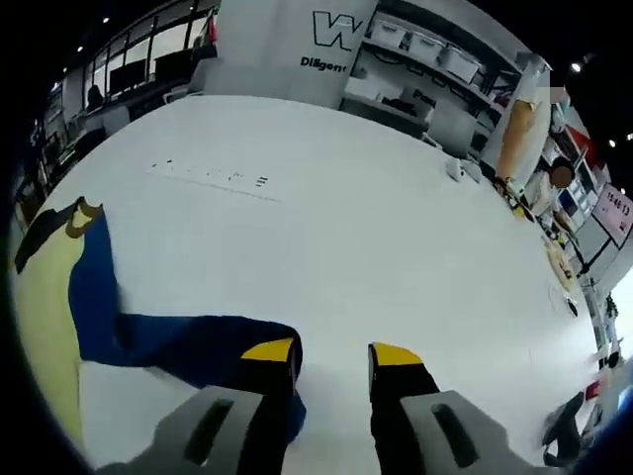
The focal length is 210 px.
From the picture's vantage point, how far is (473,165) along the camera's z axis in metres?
0.594

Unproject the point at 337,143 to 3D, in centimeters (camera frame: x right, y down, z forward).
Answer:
(2.2, -24.1, 44.1)

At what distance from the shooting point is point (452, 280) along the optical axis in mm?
256

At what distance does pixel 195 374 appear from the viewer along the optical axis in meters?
0.116

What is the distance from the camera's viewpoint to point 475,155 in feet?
4.950

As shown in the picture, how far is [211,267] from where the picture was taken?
18.7 centimetres

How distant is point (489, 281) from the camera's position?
10.91 inches

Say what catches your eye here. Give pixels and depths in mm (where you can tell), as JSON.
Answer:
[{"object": "tabletop", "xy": [376, 246], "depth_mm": 260}, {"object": "blue sleeve", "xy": [188, 341]}, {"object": "collar", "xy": [85, 220]}]

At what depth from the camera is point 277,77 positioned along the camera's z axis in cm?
169.1

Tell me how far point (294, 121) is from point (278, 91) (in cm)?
200.3

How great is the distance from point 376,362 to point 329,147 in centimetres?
42.8

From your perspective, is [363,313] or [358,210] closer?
[363,313]

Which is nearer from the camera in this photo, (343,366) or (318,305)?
(343,366)

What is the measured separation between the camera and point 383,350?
0.092m

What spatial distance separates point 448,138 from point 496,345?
5.213 ft

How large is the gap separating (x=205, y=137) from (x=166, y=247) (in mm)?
310

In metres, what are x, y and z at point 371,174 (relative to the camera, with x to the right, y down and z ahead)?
(0.083, -0.141, 0.380)

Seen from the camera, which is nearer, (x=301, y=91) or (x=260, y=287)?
(x=260, y=287)
